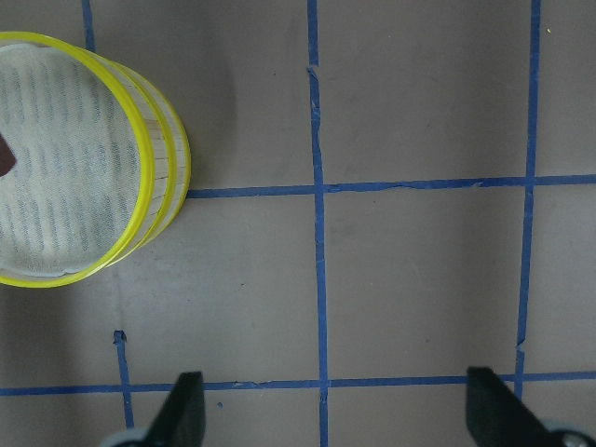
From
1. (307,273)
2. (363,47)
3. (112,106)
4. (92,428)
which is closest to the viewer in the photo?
(112,106)

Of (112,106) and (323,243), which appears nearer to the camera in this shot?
(112,106)

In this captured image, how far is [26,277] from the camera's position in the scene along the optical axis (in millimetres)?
392

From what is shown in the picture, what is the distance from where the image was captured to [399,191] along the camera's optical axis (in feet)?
1.60

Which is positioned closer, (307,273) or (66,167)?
(66,167)

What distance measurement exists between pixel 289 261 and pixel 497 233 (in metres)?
0.24

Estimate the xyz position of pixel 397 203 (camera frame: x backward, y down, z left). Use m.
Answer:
(-0.491, -0.023, -0.110)

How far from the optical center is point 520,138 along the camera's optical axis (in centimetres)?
47.5

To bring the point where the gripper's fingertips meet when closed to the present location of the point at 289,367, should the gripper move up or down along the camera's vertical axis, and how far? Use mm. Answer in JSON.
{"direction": "down", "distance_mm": 117}

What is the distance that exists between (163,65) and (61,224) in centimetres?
19.9

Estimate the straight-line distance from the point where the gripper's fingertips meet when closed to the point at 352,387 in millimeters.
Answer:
399

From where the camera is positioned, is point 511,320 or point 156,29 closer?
point 156,29

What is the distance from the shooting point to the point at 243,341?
20.58 inches

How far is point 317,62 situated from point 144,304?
0.34m

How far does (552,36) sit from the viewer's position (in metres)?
0.46

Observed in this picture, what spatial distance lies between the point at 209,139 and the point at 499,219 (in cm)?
34.0

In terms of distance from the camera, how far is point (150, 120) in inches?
15.33

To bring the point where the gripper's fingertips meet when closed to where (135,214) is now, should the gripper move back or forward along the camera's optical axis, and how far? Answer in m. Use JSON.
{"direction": "forward", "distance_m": 0.212}

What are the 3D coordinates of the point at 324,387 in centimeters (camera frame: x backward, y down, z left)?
(-53.0, 20.1, -3.0)

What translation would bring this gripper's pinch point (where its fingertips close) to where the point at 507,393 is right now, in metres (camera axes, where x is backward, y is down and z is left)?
(0.036, -0.009, -0.048)

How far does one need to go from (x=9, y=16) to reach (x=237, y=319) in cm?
42.1

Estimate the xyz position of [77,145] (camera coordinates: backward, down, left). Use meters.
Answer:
(-0.401, -0.072, 0.206)

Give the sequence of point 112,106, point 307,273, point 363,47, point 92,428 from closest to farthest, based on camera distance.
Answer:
point 112,106, point 363,47, point 307,273, point 92,428

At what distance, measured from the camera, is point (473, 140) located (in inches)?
18.78

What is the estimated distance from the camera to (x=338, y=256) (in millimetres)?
503

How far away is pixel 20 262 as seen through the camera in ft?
1.35

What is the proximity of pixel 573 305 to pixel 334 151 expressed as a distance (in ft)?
1.09
